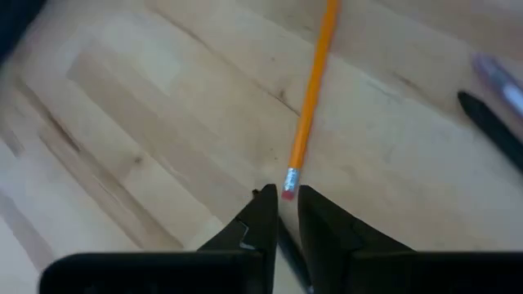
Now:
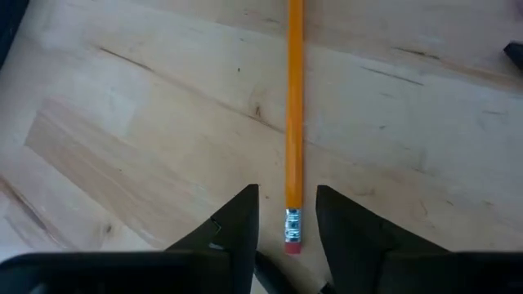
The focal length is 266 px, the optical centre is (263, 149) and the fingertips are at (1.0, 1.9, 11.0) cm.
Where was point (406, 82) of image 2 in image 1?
[392, 99]
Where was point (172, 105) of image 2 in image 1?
[213, 74]
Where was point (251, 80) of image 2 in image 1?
[281, 70]
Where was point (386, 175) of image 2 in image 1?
[365, 160]
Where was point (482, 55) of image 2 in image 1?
[445, 94]
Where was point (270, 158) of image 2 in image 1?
[283, 132]
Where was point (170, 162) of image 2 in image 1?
[203, 119]
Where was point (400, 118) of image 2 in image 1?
[382, 123]
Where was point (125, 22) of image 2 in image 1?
out of view
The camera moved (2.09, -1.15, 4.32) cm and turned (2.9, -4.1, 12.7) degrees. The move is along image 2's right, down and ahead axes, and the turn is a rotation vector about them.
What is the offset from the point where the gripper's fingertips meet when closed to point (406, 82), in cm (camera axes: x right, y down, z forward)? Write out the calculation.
In image 1: (392, 99)
Lens distortion: small
With the camera's turn undone = (392, 99) rotated by (-2.9, 4.1, -12.7) degrees = (401, 81)
Parallax in x = 401 - 406 = -5 px, too small to triangulate
Depth: about 11.1 cm
Right of the camera = (x - centre x) * depth / focal length = (406 - 263) * 11.1 / 266 = 6.0 cm
Down from the camera = (y - centre y) * depth / focal length = (82 - 149) * 11.1 / 266 = -2.8 cm
Offset = (right, down, depth) - fingertips = (6.0, -2.8, 11.1) - (1.0, 1.9, 11.0) = (5.0, -4.7, 0.1) cm
Between the fingers? no
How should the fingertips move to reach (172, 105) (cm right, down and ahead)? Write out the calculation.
In image 1: (213, 74)
Lens distortion: small
With the camera's turn undone = (213, 74) rotated by (-2.9, 4.1, -12.7) degrees = (219, 99)
Parallax in x = 219 - 172 = 47 px
Pixels from centre = 219 - 263 = -44 px
Depth = (focal length * move right - pixels from centre * move ahead) / parallax = (266 * 2.09 - (-44) * 4.32) / 47 = (555.94 - (-190.08)) / 47 = 746.02 / 47 = 15.9 cm
Right of the camera = (x - centre x) * depth / focal length = (172 - 263) * 15.9 / 266 = -5.4 cm
Down from the camera = (y - centre y) * depth / focal length = (105 - 149) * 15.9 / 266 = -2.6 cm
Offset = (right, down, depth) - fingertips = (-5.4, -2.6, 15.9) - (1.0, 1.9, 11.0) = (-6.4, -4.5, 4.9) cm
Between the fingers? no
